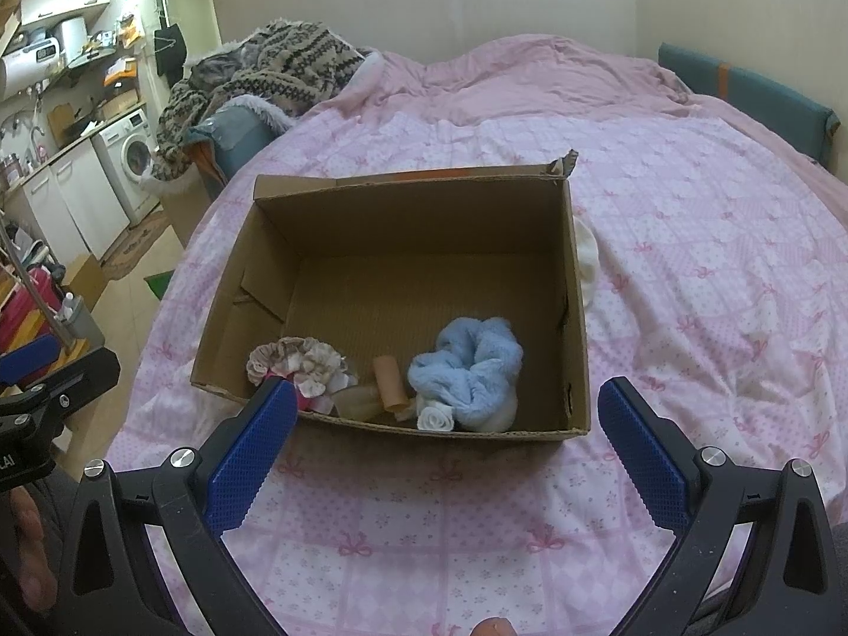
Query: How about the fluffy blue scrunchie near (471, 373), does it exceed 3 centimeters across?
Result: yes
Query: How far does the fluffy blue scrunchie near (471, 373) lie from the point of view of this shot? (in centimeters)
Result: In camera coordinates, the fluffy blue scrunchie near (471, 373) has a depth of 24.7 centimeters.
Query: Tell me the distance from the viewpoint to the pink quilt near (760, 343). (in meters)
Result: Seen from the camera, the pink quilt near (760, 343) lies at a depth of 0.253 meters.
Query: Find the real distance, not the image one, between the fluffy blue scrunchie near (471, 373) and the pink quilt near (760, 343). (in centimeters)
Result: In the real scene, the fluffy blue scrunchie near (471, 373) and the pink quilt near (760, 343) are separated by 28.6 centimeters, point to point.
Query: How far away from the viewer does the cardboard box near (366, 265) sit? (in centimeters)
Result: Seen from the camera, the cardboard box near (366, 265) lies at a depth of 37.2 centimeters.
